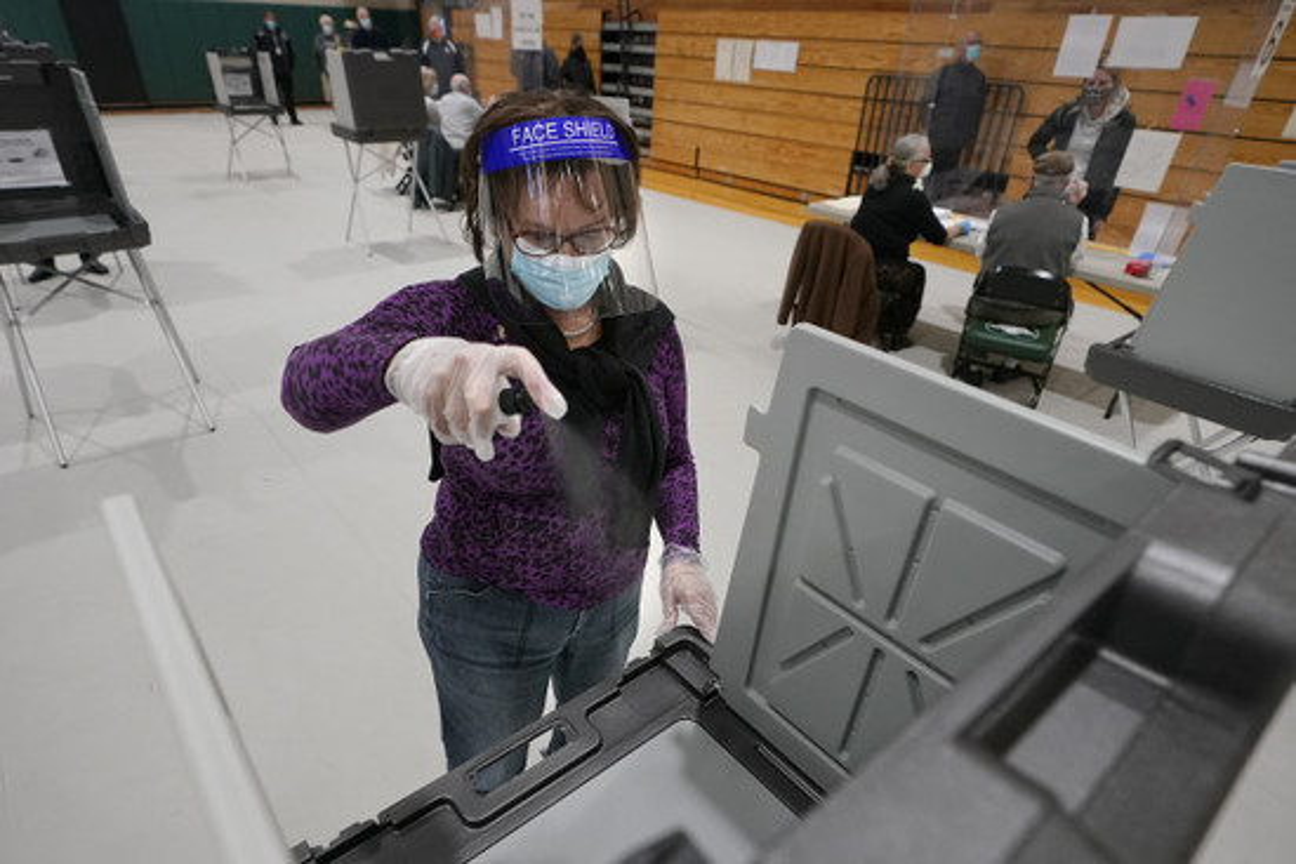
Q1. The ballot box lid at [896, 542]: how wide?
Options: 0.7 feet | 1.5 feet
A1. 1.5 feet

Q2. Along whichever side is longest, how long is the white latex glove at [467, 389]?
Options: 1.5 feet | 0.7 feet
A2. 0.7 feet

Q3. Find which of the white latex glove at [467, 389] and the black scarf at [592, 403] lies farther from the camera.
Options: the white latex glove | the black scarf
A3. the black scarf

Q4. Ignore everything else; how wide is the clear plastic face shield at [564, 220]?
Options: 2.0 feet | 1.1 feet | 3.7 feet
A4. 1.1 feet

